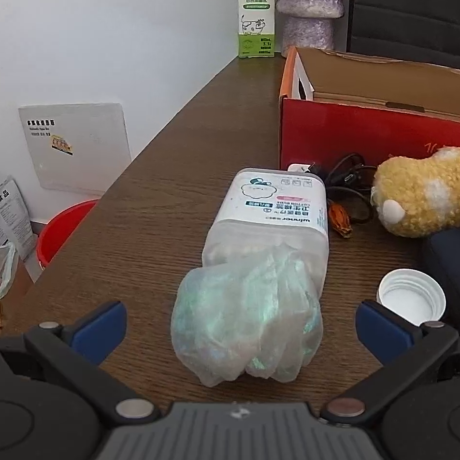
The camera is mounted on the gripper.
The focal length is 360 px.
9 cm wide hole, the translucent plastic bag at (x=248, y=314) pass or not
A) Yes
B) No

A)

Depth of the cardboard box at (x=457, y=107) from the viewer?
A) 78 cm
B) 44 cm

B)

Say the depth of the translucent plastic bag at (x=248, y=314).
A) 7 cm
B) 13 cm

B)

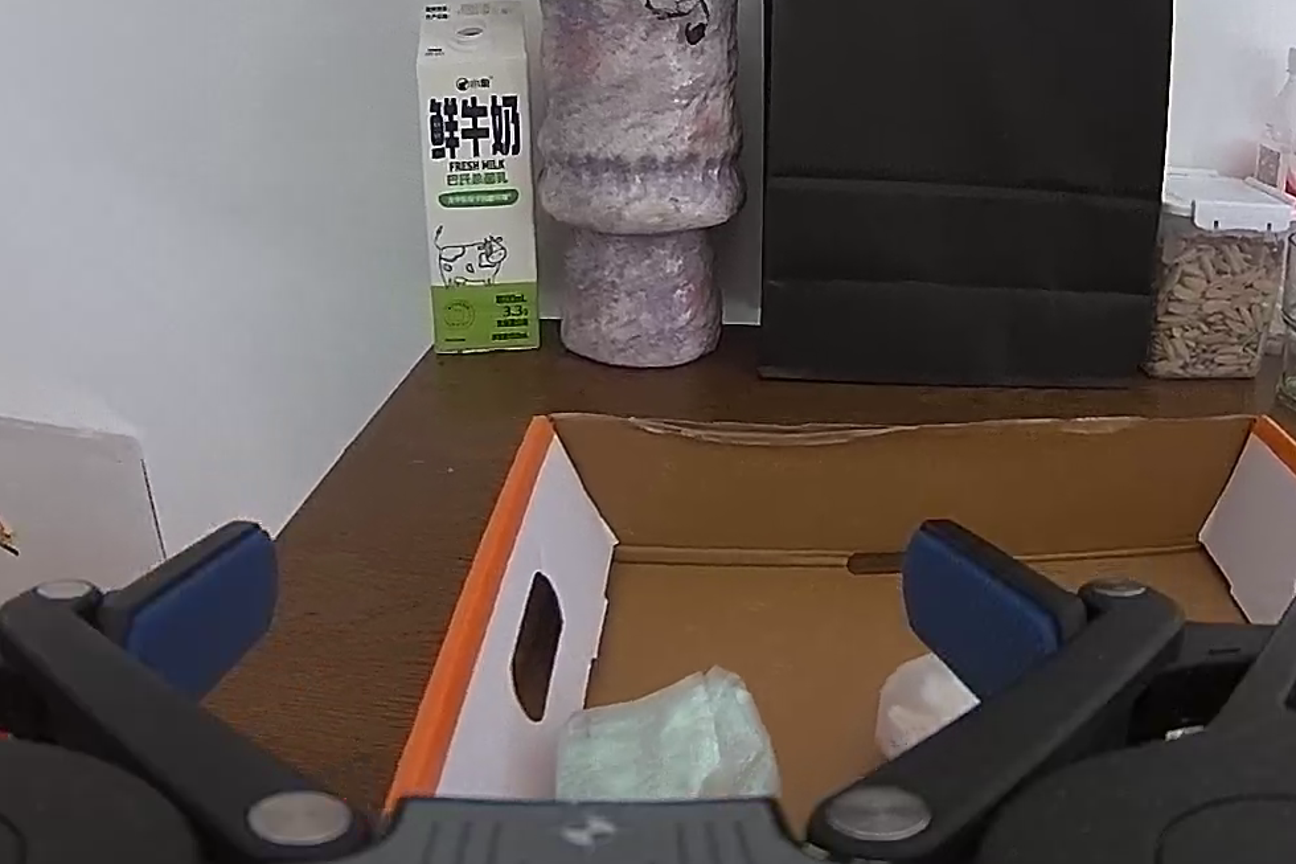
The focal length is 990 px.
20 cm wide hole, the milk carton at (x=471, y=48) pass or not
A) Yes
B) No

A)

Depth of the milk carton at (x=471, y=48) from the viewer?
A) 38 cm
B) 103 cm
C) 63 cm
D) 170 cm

C)

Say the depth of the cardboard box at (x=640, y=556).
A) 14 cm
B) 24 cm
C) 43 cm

C)

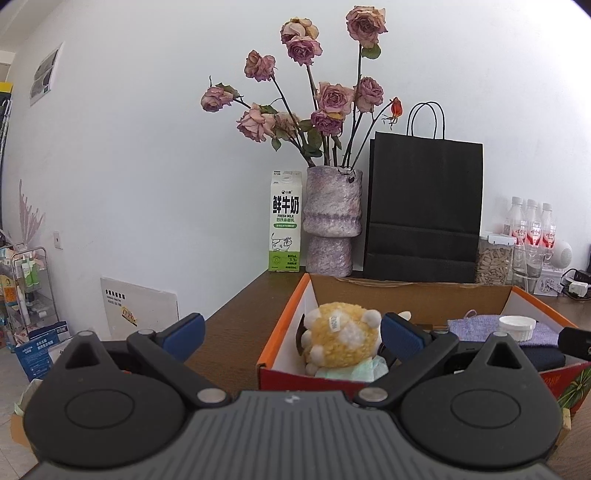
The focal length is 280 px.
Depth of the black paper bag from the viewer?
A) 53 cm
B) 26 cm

A)

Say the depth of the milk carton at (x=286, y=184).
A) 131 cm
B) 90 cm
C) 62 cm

C)

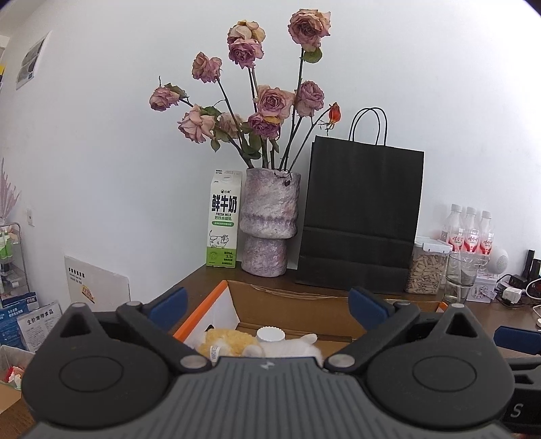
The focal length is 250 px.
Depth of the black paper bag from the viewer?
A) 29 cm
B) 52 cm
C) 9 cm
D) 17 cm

B)

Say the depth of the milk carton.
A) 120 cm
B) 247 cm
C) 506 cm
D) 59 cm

D)

